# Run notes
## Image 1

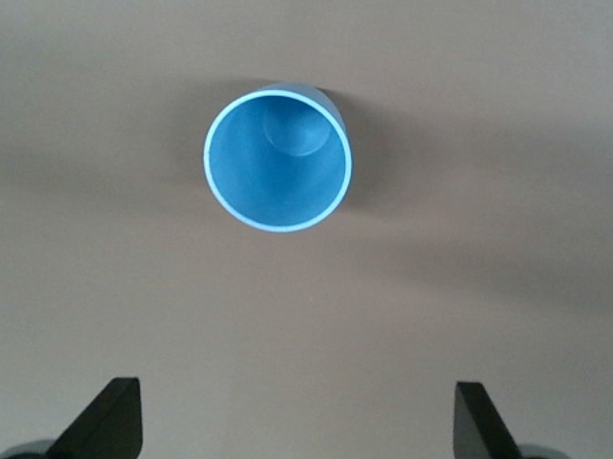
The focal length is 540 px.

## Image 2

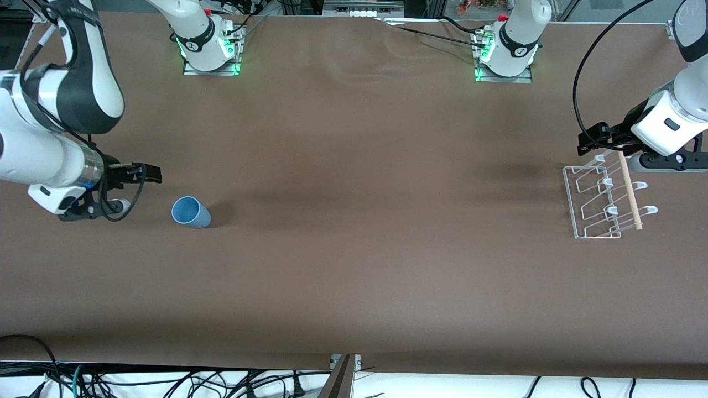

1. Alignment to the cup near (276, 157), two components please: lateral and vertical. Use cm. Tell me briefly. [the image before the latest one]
Getting the TCP in line with the cup near (276, 157) takes 3.1cm left and 6.3cm up.
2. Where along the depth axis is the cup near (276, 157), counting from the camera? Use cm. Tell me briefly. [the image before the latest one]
The cup near (276, 157) is at a depth of 38.3cm.
